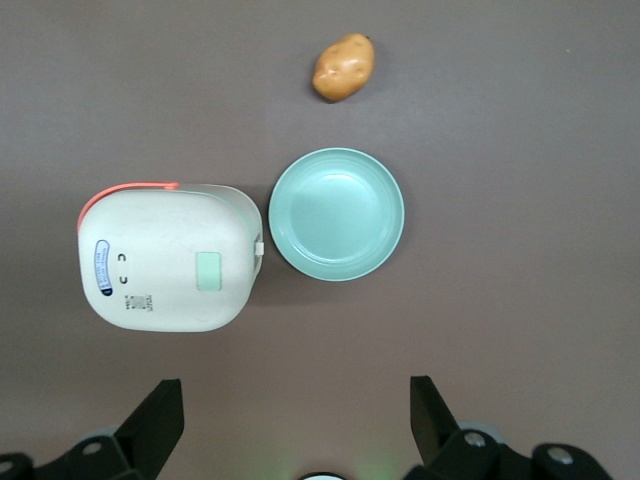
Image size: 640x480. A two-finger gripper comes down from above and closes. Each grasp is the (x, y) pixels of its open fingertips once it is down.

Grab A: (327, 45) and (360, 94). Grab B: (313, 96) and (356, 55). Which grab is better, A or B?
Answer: A

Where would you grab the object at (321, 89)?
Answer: [[326, 41], [362, 97]]

